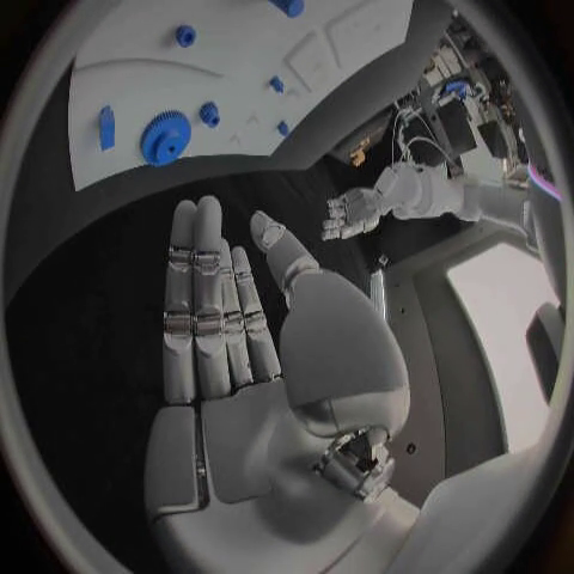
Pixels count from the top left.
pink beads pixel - no pink beads in view
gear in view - 1
